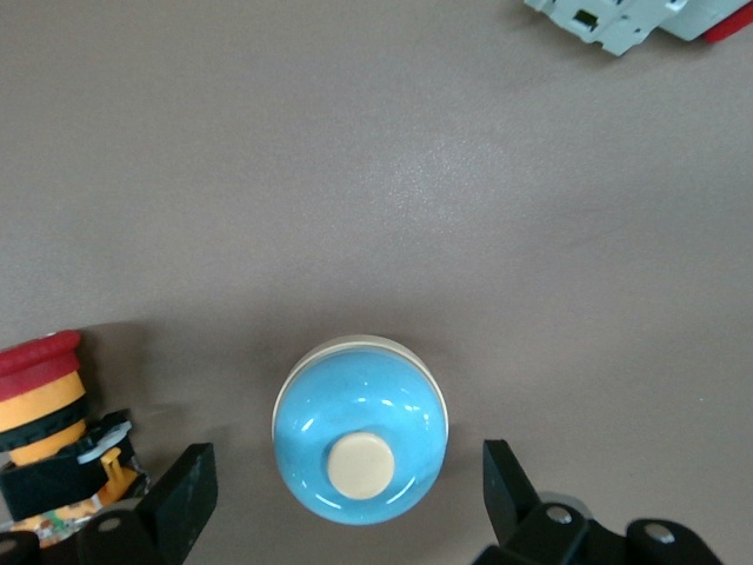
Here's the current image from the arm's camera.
Operator: What left-right and up-down translation of the end effector aligns it with the white breaker at column 618, row 24, leaving depth alone in cm? Digits only. Count right and up as positive.
Robot: (9.3, 14.9)
Operator: How far past the fingertips, in the pointing direction, is the white breaker at column 618, row 24 in cm? Digits only.
Robot: 0.7
